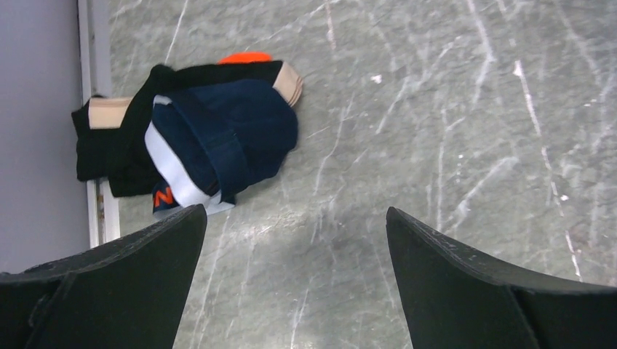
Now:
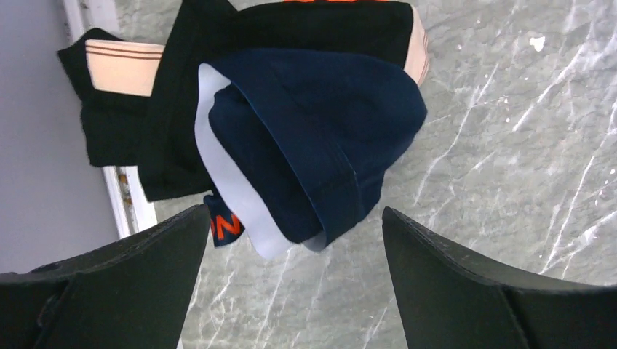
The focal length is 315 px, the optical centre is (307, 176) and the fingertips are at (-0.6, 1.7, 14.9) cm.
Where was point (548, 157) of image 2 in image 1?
[409, 149]
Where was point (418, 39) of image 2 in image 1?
[288, 77]
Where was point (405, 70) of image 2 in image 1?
[274, 87]
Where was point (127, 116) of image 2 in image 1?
[106, 139]
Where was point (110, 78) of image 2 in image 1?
[99, 120]
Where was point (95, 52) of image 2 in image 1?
[94, 106]
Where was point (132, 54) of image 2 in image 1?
[115, 105]
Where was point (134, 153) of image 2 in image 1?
[106, 158]
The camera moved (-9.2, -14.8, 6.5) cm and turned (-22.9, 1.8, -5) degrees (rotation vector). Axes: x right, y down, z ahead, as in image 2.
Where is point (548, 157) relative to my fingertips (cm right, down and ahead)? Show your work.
Match in image 1: (409, 149)
Lens distortion: small
With the camera's turn undone = (409, 149) rotated by (22.9, -1.8, 5) degrees = (418, 21)
Shift in y = 21 - 157 = -136 px
Pixels from centre = 21 - 176 = -155 px
Depth = (focal length * move down - pixels from centre * move ahead) / shift = (315 * (-14.8) - (-155) * 6.5) / (-136) = (-4662 - (-1007.5)) / (-136) = -3654.5 / (-136) = 26.9 cm
Right of the camera: about 20.9 cm
Down from the camera: about -1.6 cm
From the fingertips = (right, down, depth) - fingertips = (20.9, -1.6, 26.9) - (-0.6, 1.7, 14.9) = (21.5, -3.3, 12.0) cm
Between the fingers? no
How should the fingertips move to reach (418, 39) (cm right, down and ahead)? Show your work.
Match in image 1: (288, 77)
Lens distortion: small
With the camera's turn undone = (288, 77) rotated by (22.9, -1.8, 5) degrees = (289, -94)
Shift in y = -94 - 39 = -133 px
Pixels from centre = -94 - 176 = -270 px
Depth = (focal length * move down - pixels from centre * move ahead) / shift = (315 * (-14.8) - (-270) * 6.5) / (-133) = (-4662 - (-1755)) / (-133) = -2907 / (-133) = 21.9 cm
Right of the camera: about 7.8 cm
Down from the camera: about -9.6 cm
From the fingertips = (right, down, depth) - fingertips = (7.8, -9.6, 21.9) - (-0.6, 1.7, 14.9) = (8.4, -11.3, 7.0) cm
Between the fingers? no
